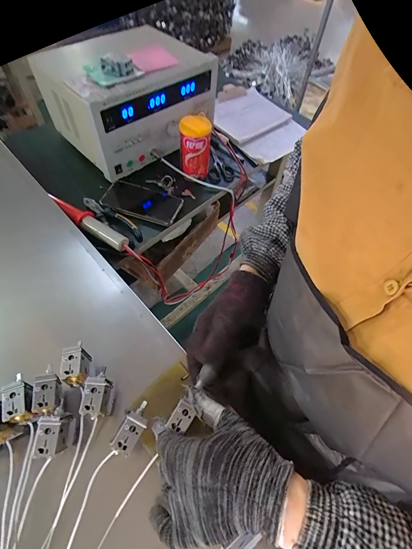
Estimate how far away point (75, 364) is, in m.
0.340
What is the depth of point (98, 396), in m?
0.326
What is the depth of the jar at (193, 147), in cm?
62.9
